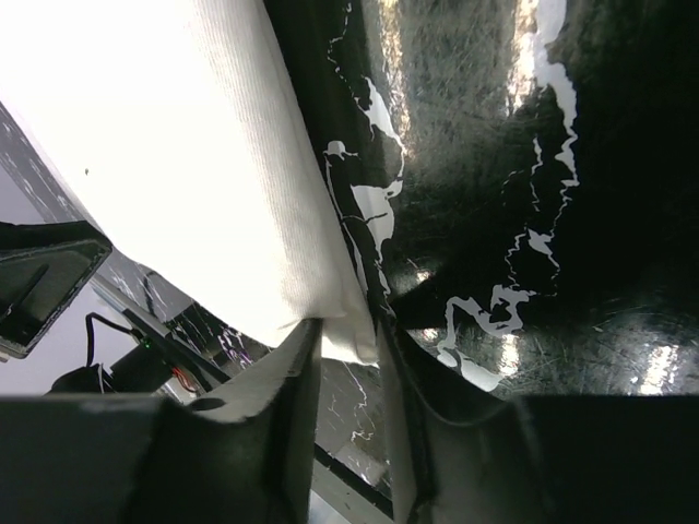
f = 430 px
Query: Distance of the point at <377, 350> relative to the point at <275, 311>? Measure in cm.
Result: About 3.9 cm apart.
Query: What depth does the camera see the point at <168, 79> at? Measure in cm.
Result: Maybe 11.5 cm.
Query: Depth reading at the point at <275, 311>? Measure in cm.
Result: About 15.3 cm from the camera.
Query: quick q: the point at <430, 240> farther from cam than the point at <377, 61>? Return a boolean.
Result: true
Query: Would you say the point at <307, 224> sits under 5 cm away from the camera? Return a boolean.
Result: false
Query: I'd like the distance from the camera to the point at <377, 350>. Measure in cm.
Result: Roughly 15.1 cm.
